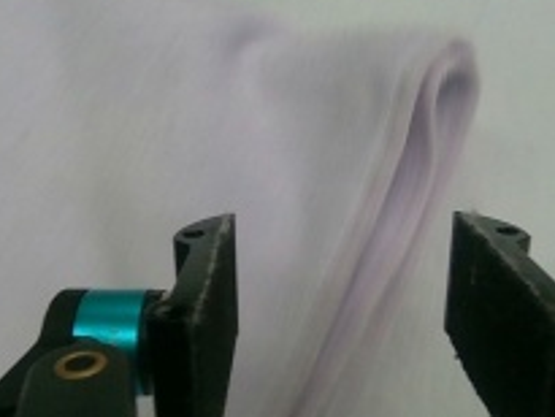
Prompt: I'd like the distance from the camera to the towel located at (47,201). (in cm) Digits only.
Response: 20.0

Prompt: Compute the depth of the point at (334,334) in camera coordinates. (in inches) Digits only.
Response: 6.2

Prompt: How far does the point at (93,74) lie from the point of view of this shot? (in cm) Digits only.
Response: 23.5

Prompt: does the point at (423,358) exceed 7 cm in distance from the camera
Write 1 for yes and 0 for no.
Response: 1

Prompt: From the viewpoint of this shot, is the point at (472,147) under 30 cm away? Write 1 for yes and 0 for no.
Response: 1

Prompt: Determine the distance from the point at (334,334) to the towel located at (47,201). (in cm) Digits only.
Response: 10.8

